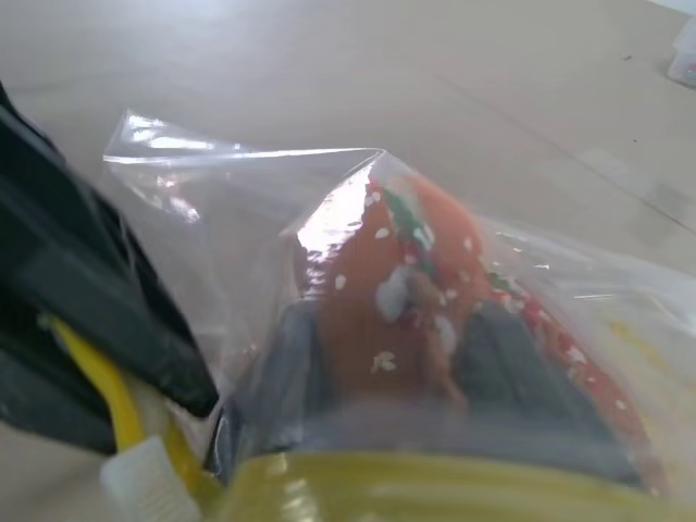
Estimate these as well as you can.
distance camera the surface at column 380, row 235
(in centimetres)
The surface at column 380, row 235 sits about 15.7 centimetres away.
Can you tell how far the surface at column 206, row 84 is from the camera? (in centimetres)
Roughly 25.4 centimetres.
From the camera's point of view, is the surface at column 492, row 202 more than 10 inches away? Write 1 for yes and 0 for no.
0
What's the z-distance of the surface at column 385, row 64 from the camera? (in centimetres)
Roughly 29.7 centimetres.
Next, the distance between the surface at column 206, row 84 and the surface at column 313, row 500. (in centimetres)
I get 24.9 centimetres.
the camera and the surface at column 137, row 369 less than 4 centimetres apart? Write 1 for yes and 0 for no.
0
